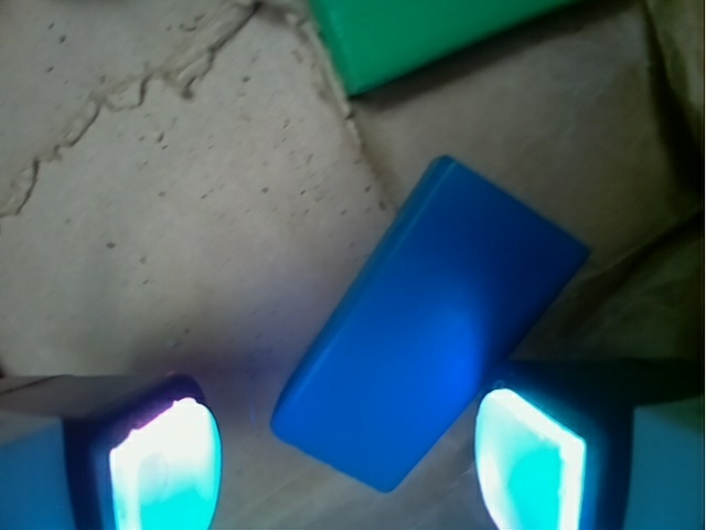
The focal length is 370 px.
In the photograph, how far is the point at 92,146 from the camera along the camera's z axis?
0.078m

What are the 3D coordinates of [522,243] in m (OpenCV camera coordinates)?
(0.042, -0.006, 0.080)

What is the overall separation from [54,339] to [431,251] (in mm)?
92

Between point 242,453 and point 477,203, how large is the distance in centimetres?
8.5

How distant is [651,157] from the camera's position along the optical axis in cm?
9.1

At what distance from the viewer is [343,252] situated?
0.291ft

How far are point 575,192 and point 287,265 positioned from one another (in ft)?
0.249

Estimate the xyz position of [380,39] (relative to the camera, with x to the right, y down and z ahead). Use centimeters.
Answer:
(1.0, -4.9, 7.6)

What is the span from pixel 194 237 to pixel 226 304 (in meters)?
0.017

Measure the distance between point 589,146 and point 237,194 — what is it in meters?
0.089

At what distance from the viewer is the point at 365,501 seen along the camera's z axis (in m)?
0.100

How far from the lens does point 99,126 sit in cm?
7.8

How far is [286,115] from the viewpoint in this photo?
8.2cm

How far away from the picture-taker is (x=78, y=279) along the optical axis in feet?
0.270

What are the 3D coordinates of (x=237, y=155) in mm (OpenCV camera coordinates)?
(-22, -26, 83)

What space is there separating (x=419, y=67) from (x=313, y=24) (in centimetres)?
2.6

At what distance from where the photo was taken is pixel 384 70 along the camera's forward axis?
78 mm

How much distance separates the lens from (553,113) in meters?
0.087
